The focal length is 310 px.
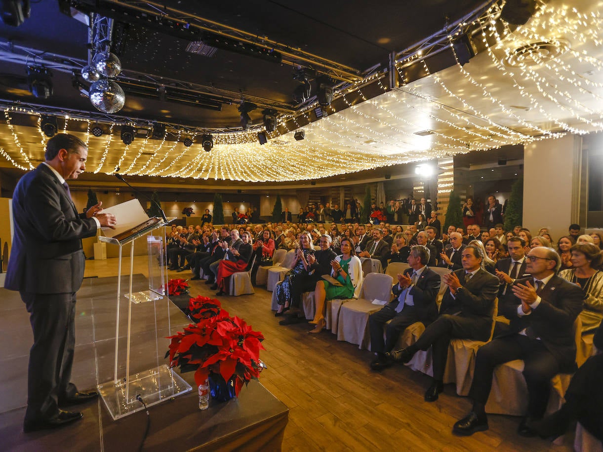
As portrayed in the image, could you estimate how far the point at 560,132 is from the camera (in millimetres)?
7243

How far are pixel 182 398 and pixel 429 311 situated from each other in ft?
7.67

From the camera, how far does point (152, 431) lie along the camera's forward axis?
161 centimetres

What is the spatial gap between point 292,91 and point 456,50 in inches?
110

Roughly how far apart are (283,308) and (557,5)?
4.57 m

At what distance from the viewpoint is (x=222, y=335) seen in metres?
1.75

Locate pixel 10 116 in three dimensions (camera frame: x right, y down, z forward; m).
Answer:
(-5.47, -2.07, 5.71)

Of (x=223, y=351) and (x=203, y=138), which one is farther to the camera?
(x=203, y=138)

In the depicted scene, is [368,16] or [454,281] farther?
[368,16]

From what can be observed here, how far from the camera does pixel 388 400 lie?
103 inches

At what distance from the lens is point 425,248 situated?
10.6 feet

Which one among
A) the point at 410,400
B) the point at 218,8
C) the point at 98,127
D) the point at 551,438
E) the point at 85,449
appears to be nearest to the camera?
the point at 85,449

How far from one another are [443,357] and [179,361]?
2.20m

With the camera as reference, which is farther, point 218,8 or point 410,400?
point 218,8

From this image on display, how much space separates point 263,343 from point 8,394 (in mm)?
2356

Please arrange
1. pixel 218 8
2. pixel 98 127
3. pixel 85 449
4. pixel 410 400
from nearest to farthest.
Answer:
pixel 85 449 < pixel 410 400 < pixel 218 8 < pixel 98 127

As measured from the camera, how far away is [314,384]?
2.87 metres

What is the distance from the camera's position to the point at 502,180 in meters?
13.6

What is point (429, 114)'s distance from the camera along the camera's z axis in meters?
5.71

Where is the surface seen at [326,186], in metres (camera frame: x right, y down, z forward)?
(1.61, -2.58, 20.13)

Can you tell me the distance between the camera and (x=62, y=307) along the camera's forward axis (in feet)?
5.20

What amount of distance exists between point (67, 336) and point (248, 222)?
1607cm

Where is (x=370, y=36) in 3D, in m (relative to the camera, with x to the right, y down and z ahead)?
(0.81, -2.24, 3.67)
